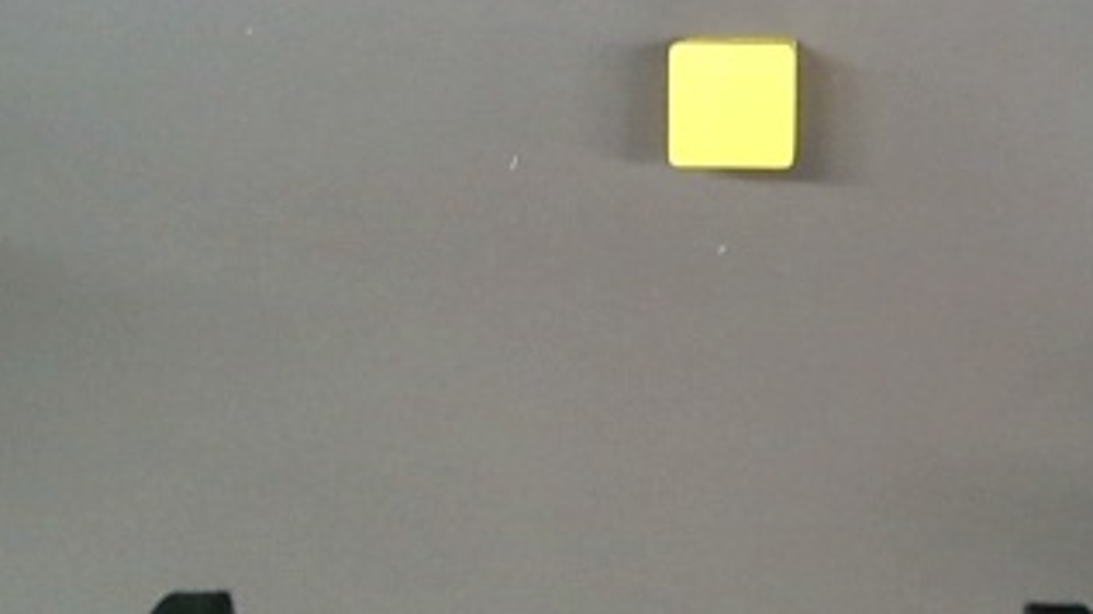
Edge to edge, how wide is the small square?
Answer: ~4.9cm
